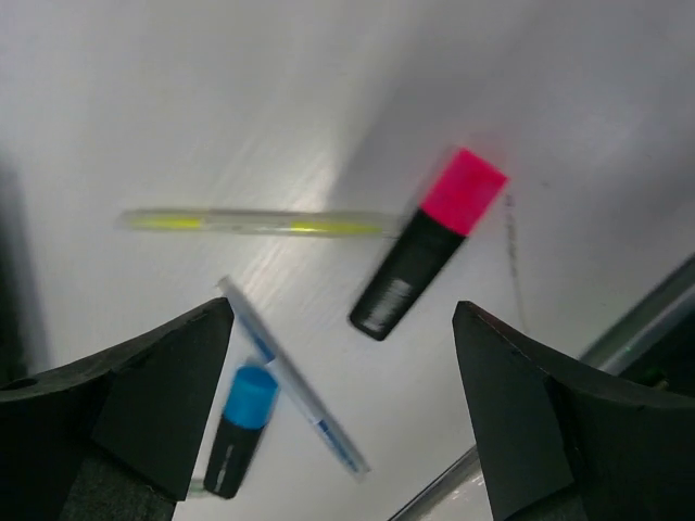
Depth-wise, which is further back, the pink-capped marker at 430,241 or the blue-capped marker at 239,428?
The blue-capped marker lies farther out.
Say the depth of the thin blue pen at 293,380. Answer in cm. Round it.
I'd say 25 centimeters.
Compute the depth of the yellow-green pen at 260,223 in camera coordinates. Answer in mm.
Somewhere near 222 millimeters.
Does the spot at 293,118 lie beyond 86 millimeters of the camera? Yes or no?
Yes.
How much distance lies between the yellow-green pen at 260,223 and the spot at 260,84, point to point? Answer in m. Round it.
roughly 0.07 meters
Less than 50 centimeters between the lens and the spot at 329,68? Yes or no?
Yes.
